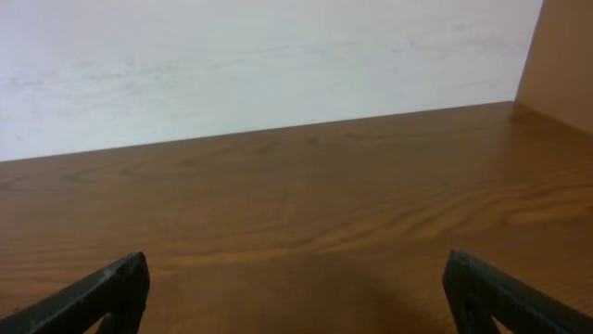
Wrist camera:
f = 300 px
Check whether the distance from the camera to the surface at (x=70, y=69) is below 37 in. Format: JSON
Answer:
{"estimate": true}
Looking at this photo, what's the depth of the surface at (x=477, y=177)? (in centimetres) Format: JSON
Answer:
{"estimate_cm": 41.5}
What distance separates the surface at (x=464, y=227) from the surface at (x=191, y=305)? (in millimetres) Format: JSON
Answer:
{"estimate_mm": 299}
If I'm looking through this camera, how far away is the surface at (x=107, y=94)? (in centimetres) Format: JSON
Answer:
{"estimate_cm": 55.0}
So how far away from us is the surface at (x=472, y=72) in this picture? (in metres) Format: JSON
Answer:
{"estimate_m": 0.608}
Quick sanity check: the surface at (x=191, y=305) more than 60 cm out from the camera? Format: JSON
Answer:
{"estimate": false}
